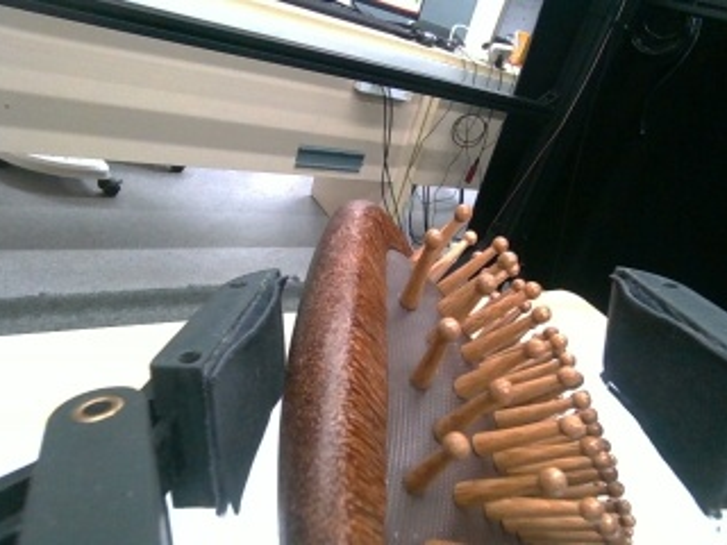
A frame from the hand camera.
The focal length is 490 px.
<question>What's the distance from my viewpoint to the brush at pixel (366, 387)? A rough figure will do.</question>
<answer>6 cm</answer>
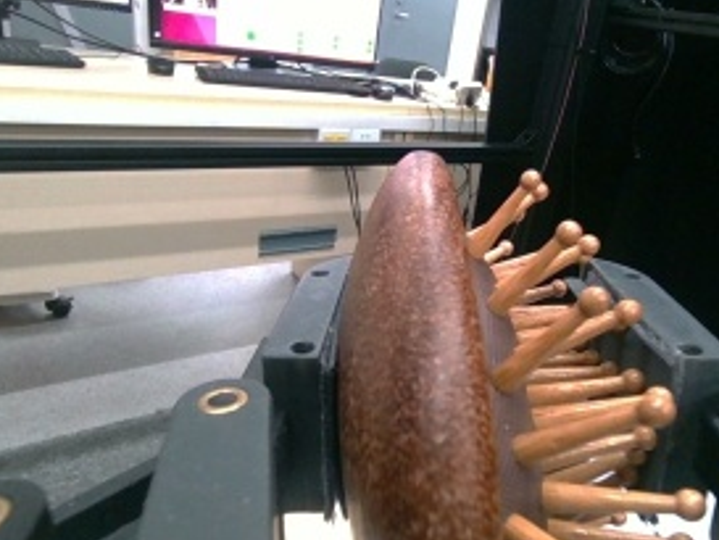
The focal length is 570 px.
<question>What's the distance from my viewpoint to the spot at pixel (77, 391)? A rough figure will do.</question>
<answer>147 cm</answer>
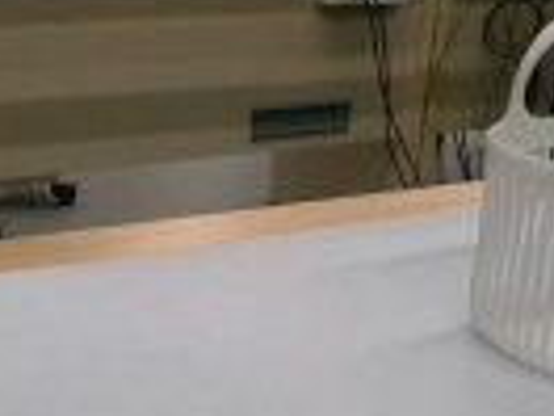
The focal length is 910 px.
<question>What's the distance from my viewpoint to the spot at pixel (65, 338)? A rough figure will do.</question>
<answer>40 cm</answer>
